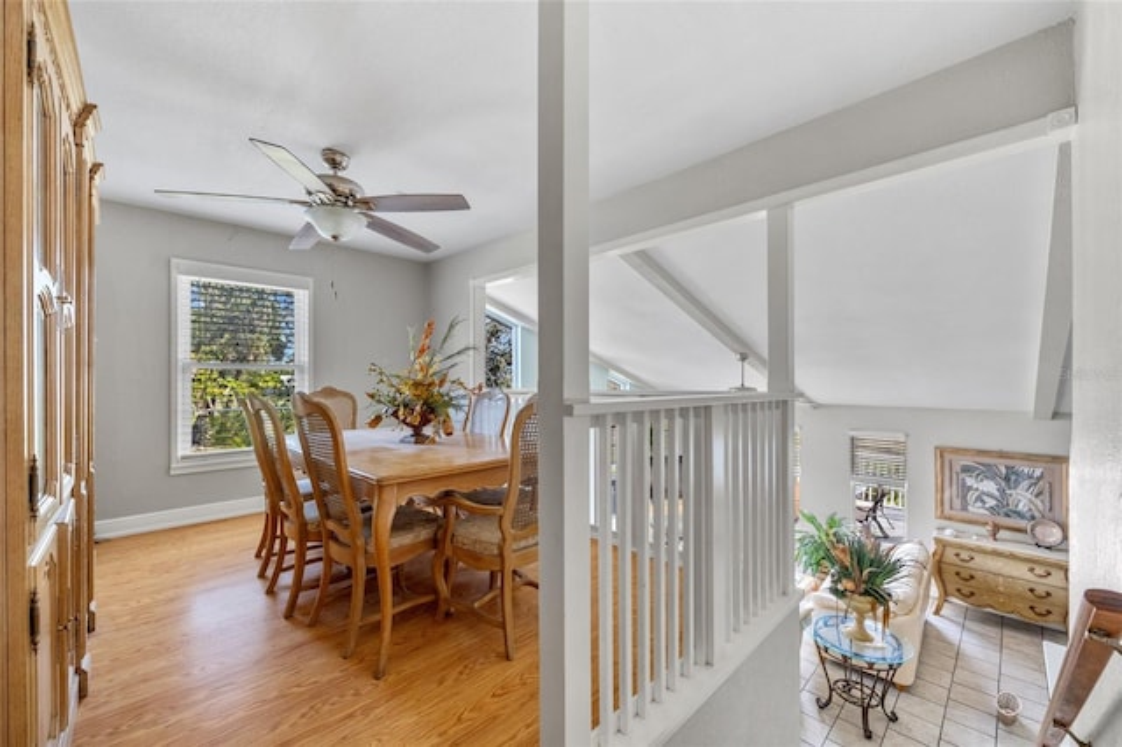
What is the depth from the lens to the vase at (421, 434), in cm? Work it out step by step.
Opposite edges: (400, 439), (438, 436)
Real span across the view ≈ 22.3 cm
Span in pixels = √((438 - 400)² + (439 - 436)²) = 38 px
Focal length ≈ 490 px
Depth = focal length × real span / span in pixels = 490 × 22.3 / 38 = 287.6 cm
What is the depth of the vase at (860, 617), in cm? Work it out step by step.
Opposite edges: (860, 595), (858, 641)
Real span across the view ≈ 31.5 cm
Span in pixels = √((860 - 858)² + (641 - 595)²) = 46 px
Depth = focal length × real span / span in pixels = 490 × 31.5 / 46 = 335.5 cm
